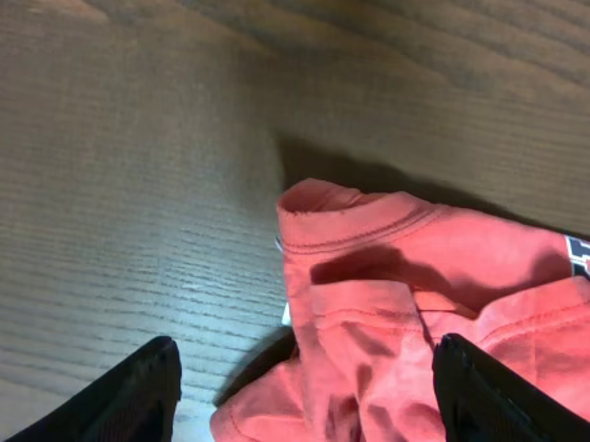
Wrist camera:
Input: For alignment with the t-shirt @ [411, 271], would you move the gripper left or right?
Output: right
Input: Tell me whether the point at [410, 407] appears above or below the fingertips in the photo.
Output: below
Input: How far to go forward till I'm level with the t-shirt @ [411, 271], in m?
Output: about 0.098 m
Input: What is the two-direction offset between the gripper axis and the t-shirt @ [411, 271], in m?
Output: right 0.050 m / down 0.044 m
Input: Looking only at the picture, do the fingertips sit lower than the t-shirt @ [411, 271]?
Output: yes
